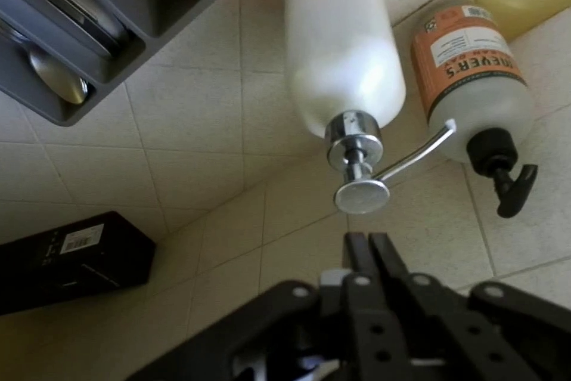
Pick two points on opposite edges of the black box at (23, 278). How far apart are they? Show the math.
Actual size ~ 9.8 cm
Edge pixels: (14, 241), (31, 307)
Size in the image = sqrt((31 - 14)**2 + (307 - 241)**2) = 68 px
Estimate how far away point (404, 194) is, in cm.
36.6
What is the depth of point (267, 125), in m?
0.443
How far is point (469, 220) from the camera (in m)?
0.315
